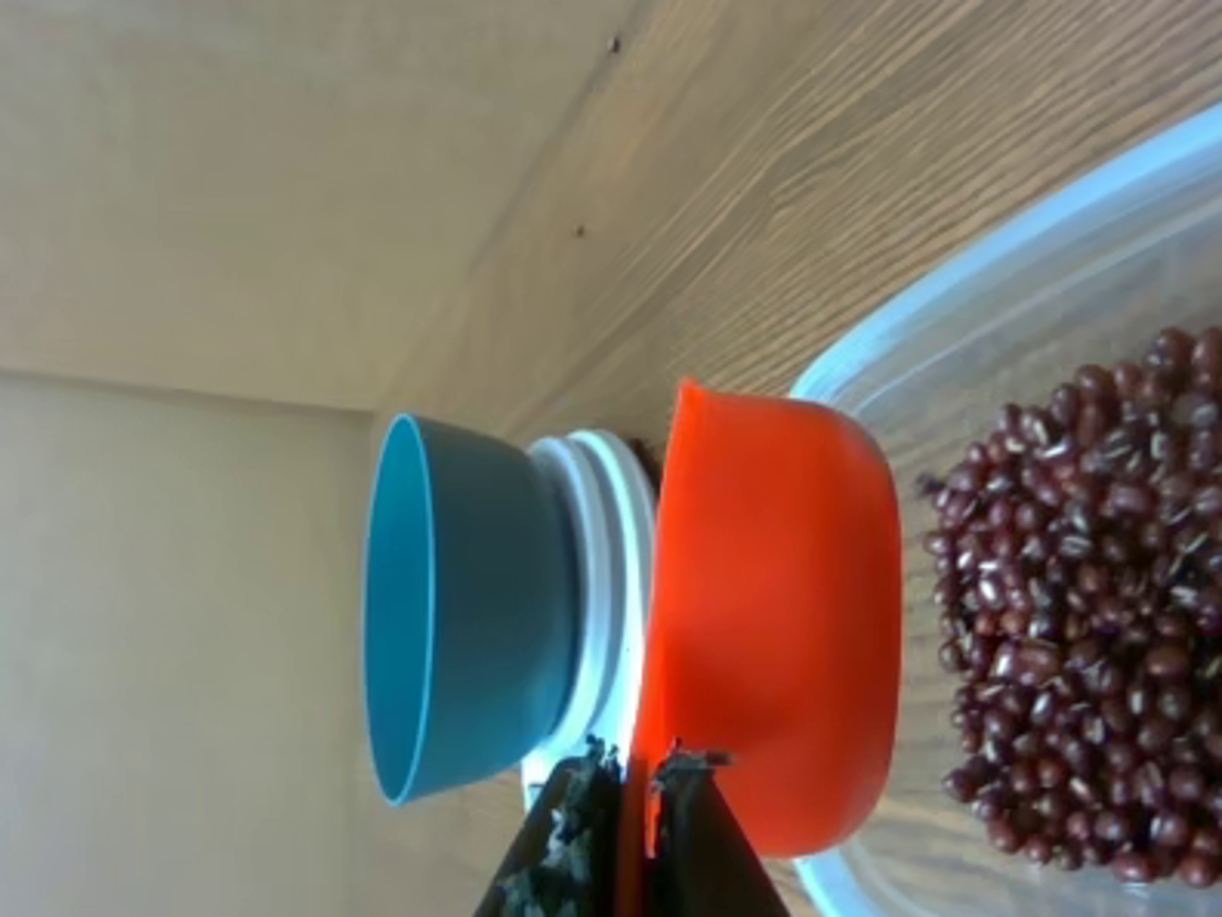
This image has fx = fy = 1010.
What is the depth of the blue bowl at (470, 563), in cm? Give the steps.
Actual size ≈ 14.0 cm
Opposite edges: (472, 433), (472, 782)
Size in pixels = 782 - 433 = 349 px
Depth = focal length × actual size / size in pixels = 1010 × 14.0 / 349 = 40.5 cm
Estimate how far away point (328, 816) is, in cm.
114.1
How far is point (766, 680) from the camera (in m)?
0.111
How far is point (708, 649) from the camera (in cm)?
11.0
